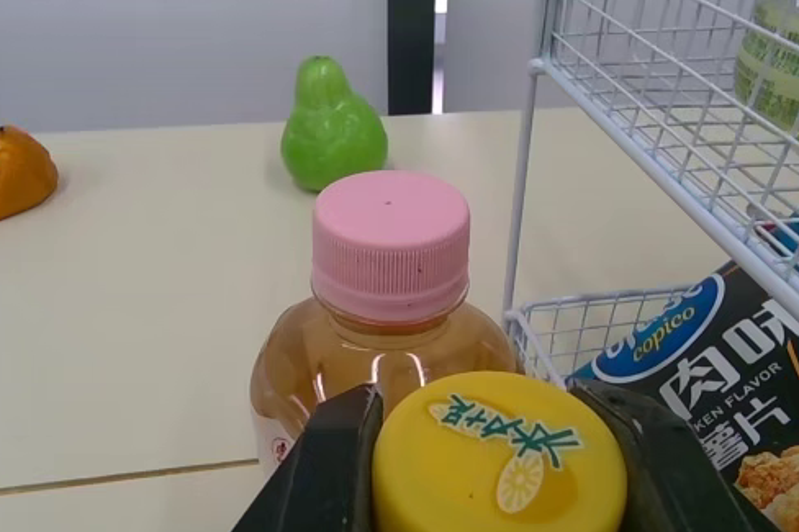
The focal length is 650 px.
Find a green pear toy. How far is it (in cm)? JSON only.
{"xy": [334, 120], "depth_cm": 42.3}
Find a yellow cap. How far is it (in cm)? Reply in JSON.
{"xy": [498, 496], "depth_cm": 6.9}
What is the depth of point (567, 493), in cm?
7.0
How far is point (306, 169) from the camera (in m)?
0.43
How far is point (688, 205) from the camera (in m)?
0.13
